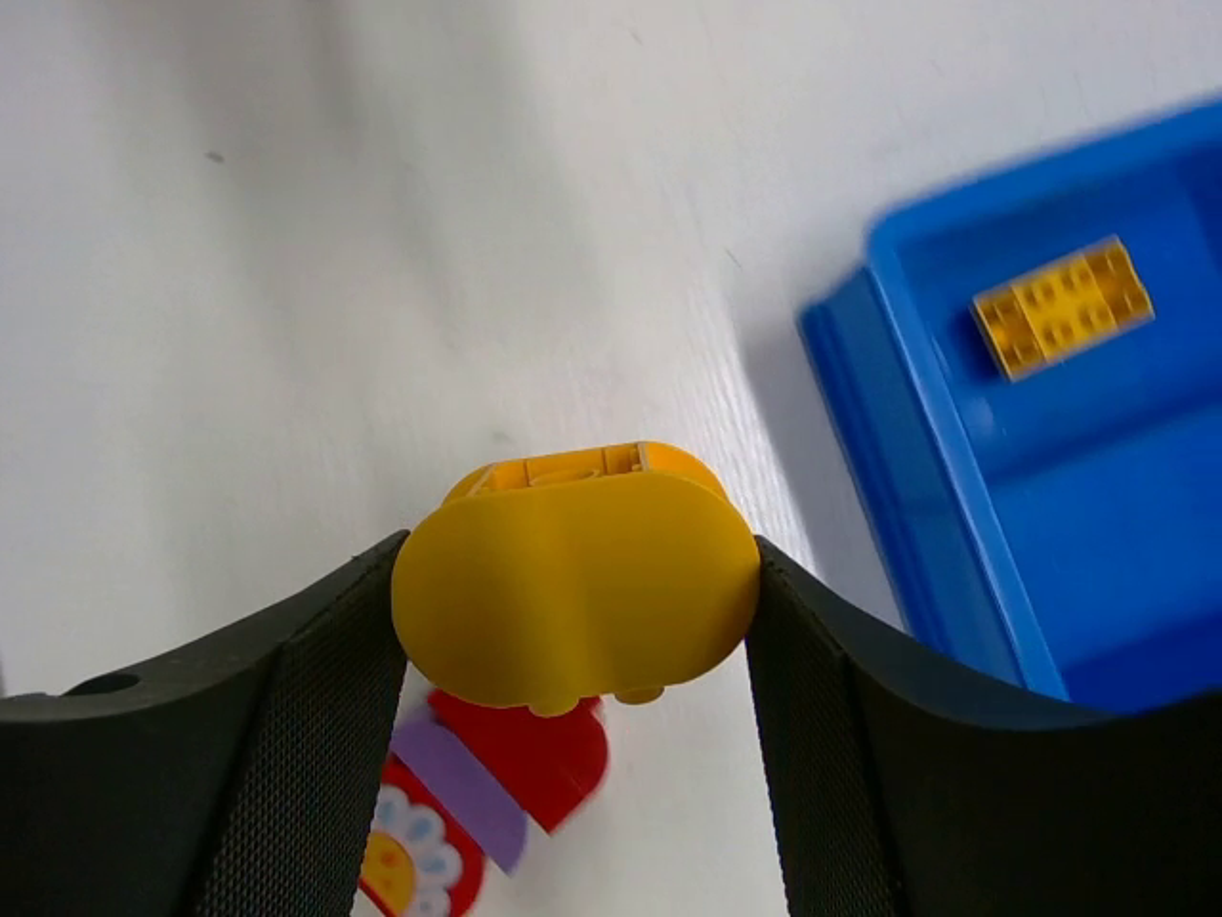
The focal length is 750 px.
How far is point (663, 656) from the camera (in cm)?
12.5
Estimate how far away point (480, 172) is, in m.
0.297
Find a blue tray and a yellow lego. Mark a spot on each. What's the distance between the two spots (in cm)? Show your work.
Blue tray: at (1045, 505), depth ≈ 29.2 cm
Yellow lego: at (1083, 297), depth ≈ 27.9 cm
Gap in the image plane ≈ 7.9 cm
Depth gap = 29.2 - 27.9 = 1.3 cm
Total distance = sqrt(gap in the image plane^2 + depth gap^2) = sqrt(7.9^2 + 1.3^2) = 8.0 cm
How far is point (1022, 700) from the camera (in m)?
0.073
